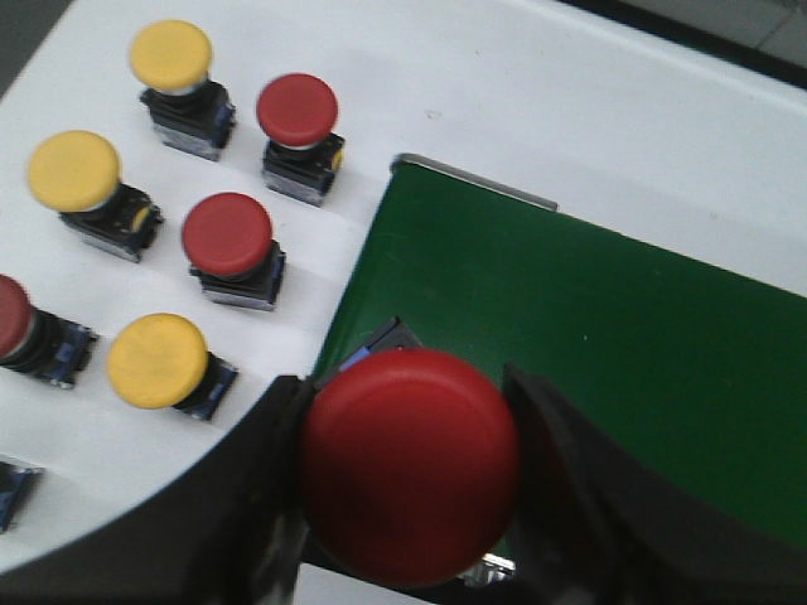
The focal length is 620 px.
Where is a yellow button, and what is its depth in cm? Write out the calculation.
Location: (158, 356)
Edge pixels: (107, 361), (207, 361)
Span in the image = 207 − 107 = 100 px
Real span ≈ 3.8 cm
Distance from the camera = focal length × real span / span in the image = 620 × 3.8 / 100 = 23.6 cm
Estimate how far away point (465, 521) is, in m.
0.102
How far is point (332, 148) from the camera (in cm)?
32.0
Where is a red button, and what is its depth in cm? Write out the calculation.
Location: (298, 110)
Edge pixels: (257, 110), (337, 110)
Span in the image = 337 − 257 = 80 px
Real span ≈ 3.6 cm
Distance from the camera = focal length × real span / span in the image = 620 × 3.6 / 80 = 27.9 cm
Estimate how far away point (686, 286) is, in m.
0.283
